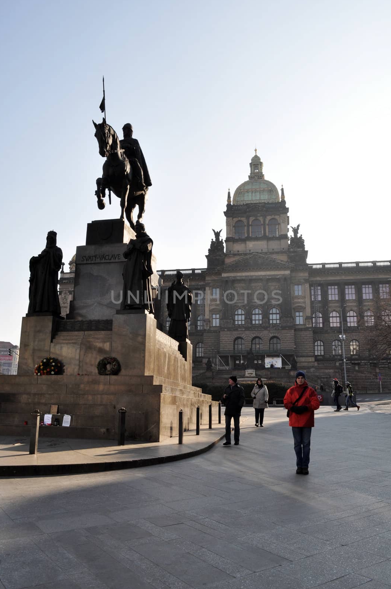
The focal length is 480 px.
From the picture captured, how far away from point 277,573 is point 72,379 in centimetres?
900

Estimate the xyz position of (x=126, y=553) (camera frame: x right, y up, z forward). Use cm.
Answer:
(-59, -222, 411)

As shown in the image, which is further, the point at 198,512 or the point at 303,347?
the point at 303,347

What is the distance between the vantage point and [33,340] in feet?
42.6

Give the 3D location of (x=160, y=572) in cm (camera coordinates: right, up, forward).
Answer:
(-27, -216, 374)

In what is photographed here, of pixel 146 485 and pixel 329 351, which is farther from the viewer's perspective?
pixel 329 351

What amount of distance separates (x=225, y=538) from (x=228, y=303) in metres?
71.5

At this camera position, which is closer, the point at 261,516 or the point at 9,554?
the point at 9,554

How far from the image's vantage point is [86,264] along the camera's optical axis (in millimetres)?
14311

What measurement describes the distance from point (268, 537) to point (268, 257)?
7236 cm

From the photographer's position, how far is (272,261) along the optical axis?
75265 millimetres

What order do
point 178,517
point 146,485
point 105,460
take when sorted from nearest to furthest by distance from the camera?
1. point 178,517
2. point 146,485
3. point 105,460

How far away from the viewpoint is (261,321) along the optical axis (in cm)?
7456

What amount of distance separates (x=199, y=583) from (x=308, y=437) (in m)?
5.26

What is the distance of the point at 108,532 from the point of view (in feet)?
15.3

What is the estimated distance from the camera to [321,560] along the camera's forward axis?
4.01 meters

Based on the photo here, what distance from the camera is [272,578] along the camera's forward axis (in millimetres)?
3646

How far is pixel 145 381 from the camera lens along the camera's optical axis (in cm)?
1141

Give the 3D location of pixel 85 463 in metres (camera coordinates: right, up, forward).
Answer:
(-1.77, -2.71, 7.68)

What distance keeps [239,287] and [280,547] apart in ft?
238

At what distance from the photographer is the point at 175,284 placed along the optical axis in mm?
20094

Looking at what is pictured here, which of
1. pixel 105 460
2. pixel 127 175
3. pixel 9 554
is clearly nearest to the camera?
pixel 9 554

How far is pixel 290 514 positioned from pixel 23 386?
8.51 meters
